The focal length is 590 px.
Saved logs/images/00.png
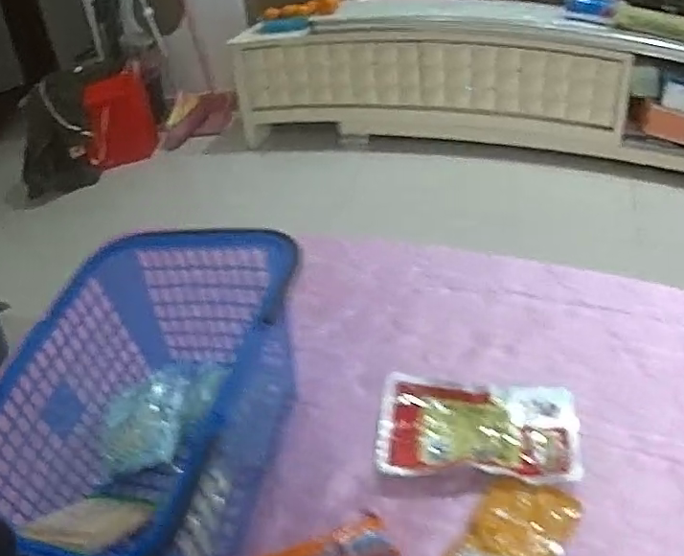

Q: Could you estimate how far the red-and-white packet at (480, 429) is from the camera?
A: 39.2 cm
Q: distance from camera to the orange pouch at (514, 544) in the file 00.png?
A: 32.5 cm
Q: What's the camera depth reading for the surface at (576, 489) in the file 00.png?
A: 35.1 cm
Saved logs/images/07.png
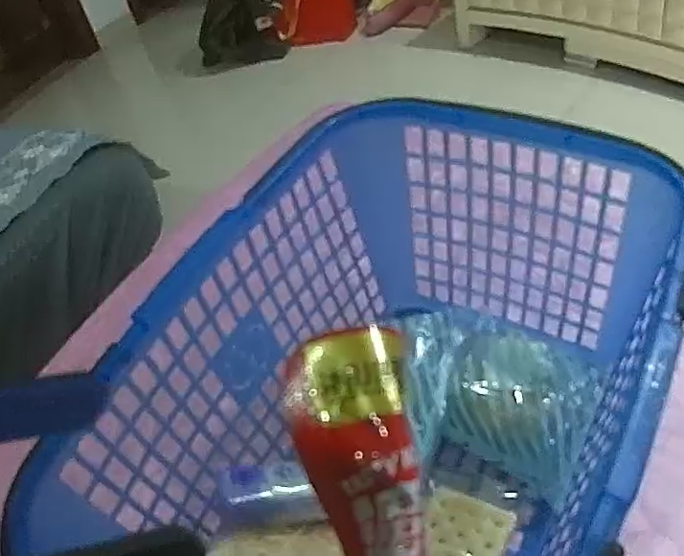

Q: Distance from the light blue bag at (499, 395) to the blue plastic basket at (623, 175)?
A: 11.2 cm
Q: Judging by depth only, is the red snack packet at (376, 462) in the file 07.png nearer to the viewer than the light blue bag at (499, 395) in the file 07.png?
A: yep
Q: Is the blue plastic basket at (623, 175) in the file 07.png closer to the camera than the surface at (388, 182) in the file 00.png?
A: yep
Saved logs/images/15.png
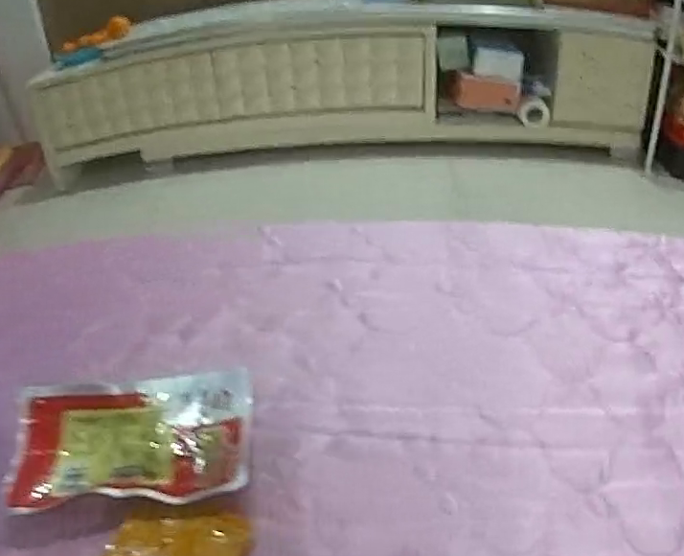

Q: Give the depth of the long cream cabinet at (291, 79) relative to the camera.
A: 144.2 cm
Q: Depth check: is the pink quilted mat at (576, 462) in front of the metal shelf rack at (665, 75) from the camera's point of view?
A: yep
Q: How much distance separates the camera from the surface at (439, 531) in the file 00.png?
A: 34.3 cm
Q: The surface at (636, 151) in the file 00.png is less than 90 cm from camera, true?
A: nope
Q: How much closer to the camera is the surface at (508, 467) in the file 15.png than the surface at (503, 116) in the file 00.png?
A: 128.4 cm
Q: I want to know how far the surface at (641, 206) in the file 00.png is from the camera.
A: 135.5 cm
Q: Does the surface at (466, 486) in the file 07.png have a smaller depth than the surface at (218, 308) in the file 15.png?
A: yep
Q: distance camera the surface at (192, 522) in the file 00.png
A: 27.6 cm
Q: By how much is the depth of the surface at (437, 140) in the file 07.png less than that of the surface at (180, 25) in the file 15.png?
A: 115.6 cm
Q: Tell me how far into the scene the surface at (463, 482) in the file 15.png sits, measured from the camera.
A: 24.9 cm
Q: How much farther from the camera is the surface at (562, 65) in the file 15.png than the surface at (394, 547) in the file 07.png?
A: 127.2 cm
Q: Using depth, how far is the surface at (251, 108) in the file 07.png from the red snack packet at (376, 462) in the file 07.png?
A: 155.2 cm
